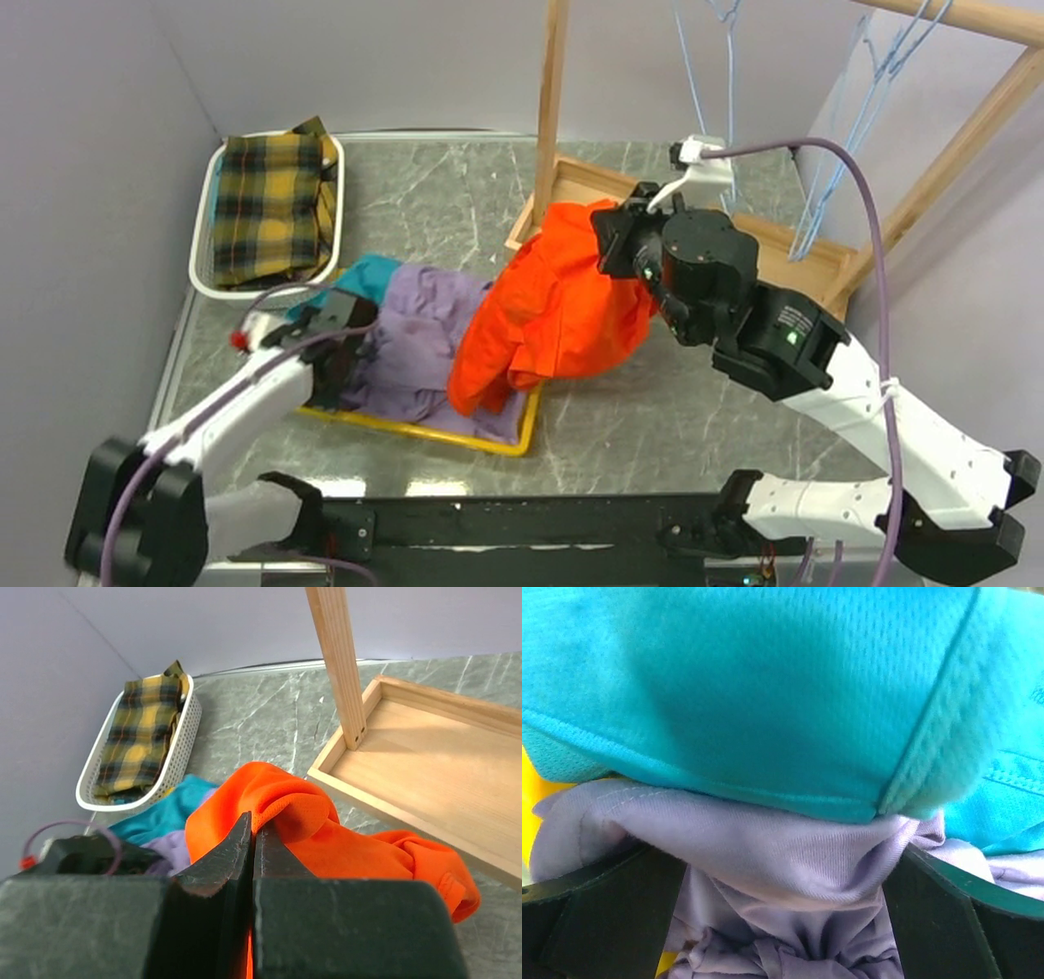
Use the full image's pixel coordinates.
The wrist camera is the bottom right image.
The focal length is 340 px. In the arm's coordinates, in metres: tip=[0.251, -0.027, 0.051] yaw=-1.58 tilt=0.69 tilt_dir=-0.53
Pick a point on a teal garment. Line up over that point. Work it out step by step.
Teal garment: pixel (780, 691)
Spot straight below the gripper: (781, 834)
Error right in the image ≈ -0.018 m
Error up in the image ≈ 0.061 m
Image right, in the arm's axes = (cos(yaw), sin(yaw)) = (cos(-1.58), sin(-1.58)) = (-0.009, -1.000)
Image up, in the arm's axes = (-sin(yaw), cos(yaw)) = (1.000, -0.009)
Move = error right × image right + error up × image up = -0.018 × (-0.009, -1.000) + 0.061 × (1.000, -0.009) = (0.061, 0.017) m
New position = tip + move = (0.251, -0.027) + (0.061, 0.017) = (0.312, -0.010) m
Distance to move = √(0.061² + 0.017²) = 0.063 m
Already lined up (within 0.02 m)? 0.063 ≥ 0.02, so no
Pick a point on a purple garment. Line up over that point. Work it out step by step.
Purple garment: pixel (780, 869)
Spot straight below the gripper: (781, 834)
Error right in the image ≈ -0.018 m
Error up in the image ≈ 0.013 m (as if seen from straight overhead; perspective puts the point's pixel below the landing spot)
Image right, in the arm's axes = (cos(yaw), sin(yaw)) = (cos(-1.58), sin(-1.58)) = (-0.009, -1.000)
Image up, in the arm's axes = (-sin(yaw), cos(yaw)) = (1.000, -0.009)
Move = error right × image right + error up × image up = -0.018 × (-0.009, -1.000) + 0.013 × (1.000, -0.009) = (0.013, 0.018) m
New position = tip + move = (0.251, -0.027) + (0.013, 0.018) = (0.264, -0.009) m
Distance to move = √(0.013² + 0.018²) = 0.022 m
Already lined up (within 0.02 m)? 0.022 ≥ 0.02, so no
